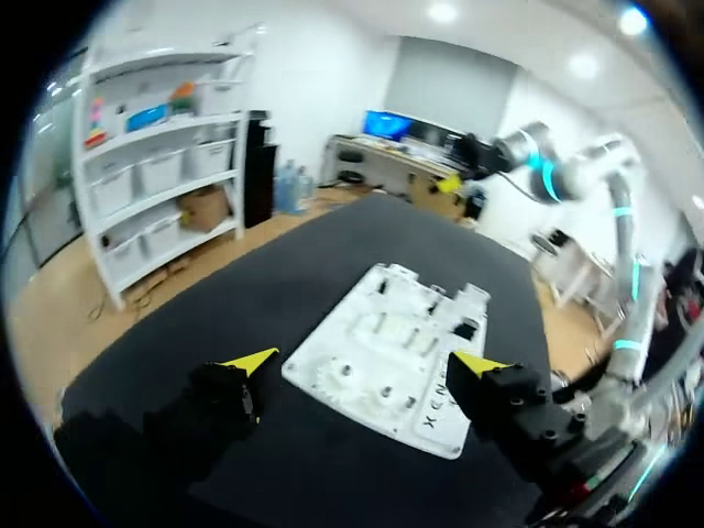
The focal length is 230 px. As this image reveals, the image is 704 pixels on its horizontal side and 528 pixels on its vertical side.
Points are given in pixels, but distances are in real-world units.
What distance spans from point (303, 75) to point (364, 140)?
131.0 centimetres

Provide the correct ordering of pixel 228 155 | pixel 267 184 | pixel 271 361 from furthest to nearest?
1. pixel 267 184
2. pixel 228 155
3. pixel 271 361

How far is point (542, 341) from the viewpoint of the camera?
0.397 m

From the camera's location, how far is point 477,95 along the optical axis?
2189mm

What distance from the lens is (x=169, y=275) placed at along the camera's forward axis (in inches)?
44.97

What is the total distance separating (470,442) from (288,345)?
0.281 meters

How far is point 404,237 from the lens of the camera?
641 mm

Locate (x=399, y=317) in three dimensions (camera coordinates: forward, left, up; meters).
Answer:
(0.375, -0.061, -0.080)

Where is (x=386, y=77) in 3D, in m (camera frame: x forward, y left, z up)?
(2.572, -0.355, 2.849)

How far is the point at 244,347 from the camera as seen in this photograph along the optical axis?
0.885ft

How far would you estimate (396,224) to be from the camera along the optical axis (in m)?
0.701

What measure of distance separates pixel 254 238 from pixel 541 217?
124.44 inches

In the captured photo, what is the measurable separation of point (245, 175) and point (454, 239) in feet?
4.949

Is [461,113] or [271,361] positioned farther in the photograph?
[461,113]

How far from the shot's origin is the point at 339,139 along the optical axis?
2.533 m

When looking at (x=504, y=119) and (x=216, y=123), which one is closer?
(x=216, y=123)

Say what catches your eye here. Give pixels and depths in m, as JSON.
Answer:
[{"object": "board", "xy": [331, 383], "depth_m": 0.242}]

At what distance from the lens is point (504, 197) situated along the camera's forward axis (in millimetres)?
2420
